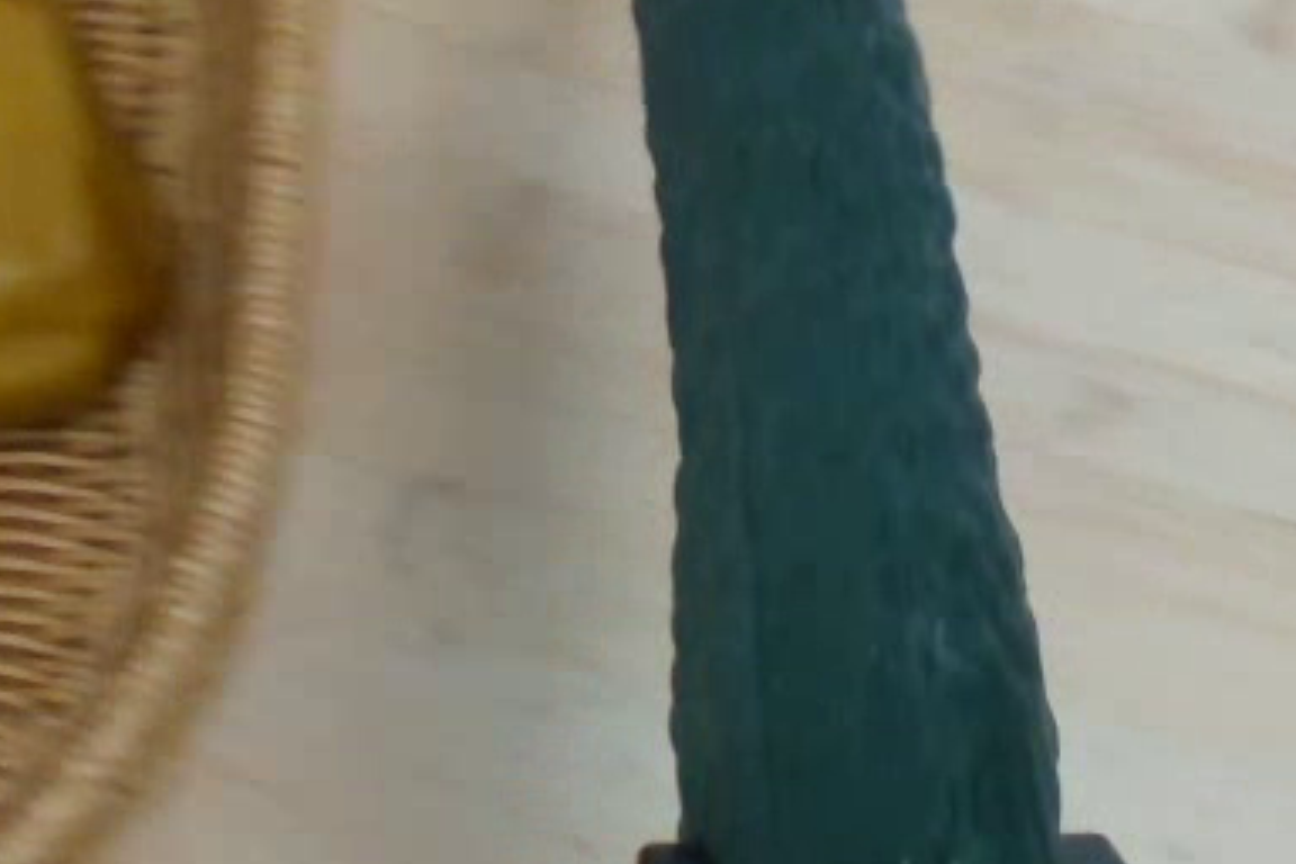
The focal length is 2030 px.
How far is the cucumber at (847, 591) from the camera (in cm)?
18.7
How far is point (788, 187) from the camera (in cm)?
20.8
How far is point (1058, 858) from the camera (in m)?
0.178
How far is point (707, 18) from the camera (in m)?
0.225
